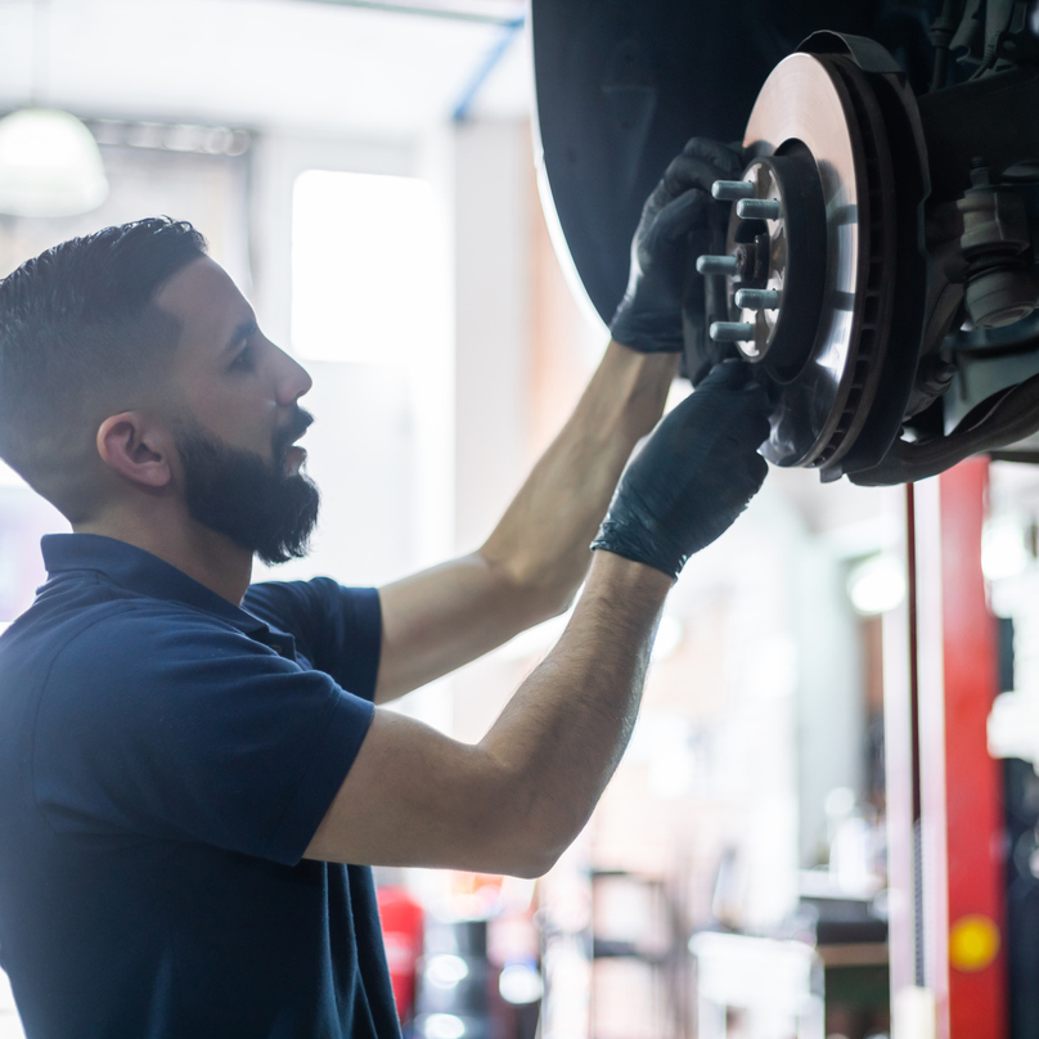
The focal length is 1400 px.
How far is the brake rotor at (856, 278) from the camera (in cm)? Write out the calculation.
Edges: (825, 56), (812, 466)
Actual size ≈ 30.5 cm
Size in pixels = √((825 - 812)² + (466 - 56)²) = 410 px
Distance from the camera = focal length · actual size / size in pixels = 1400 · 30.5 / 410 = 104.1 cm
